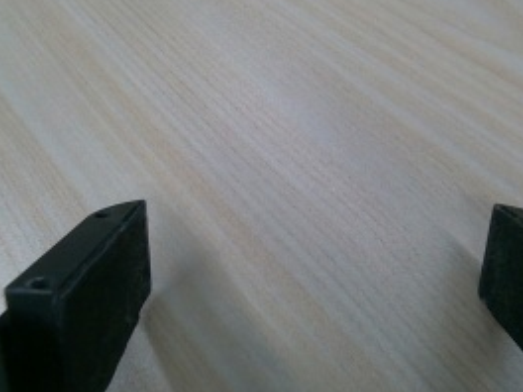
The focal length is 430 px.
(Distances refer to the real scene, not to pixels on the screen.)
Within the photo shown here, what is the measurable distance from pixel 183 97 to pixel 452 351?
0.100 metres

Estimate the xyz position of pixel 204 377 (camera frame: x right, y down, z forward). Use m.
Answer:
(-0.013, 0.041, 0.099)

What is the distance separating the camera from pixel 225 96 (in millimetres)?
130

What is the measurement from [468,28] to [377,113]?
1.78 inches

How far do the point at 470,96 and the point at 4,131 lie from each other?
0.139m

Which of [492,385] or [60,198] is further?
[60,198]

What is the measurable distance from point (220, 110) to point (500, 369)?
0.098m

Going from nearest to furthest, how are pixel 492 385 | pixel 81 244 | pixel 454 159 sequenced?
pixel 81 244 → pixel 492 385 → pixel 454 159

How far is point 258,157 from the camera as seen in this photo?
0.397 ft

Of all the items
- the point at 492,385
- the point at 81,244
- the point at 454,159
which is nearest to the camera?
the point at 81,244

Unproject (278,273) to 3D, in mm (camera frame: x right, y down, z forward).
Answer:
(4, 19, 108)

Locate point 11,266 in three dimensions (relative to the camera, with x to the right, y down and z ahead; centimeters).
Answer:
(-6.5, 1.8, 11.3)

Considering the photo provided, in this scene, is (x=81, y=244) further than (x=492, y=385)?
No

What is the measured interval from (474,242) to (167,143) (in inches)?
3.42

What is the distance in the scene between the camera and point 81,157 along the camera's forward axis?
0.124m

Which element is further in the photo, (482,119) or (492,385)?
(482,119)

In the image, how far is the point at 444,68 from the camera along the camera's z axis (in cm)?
13.0

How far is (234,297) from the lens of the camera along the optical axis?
0.347 ft

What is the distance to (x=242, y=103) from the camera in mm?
129

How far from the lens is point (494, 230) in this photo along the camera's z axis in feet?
0.272

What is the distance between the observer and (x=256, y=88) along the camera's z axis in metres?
0.130

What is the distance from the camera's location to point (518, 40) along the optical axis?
0.132 metres
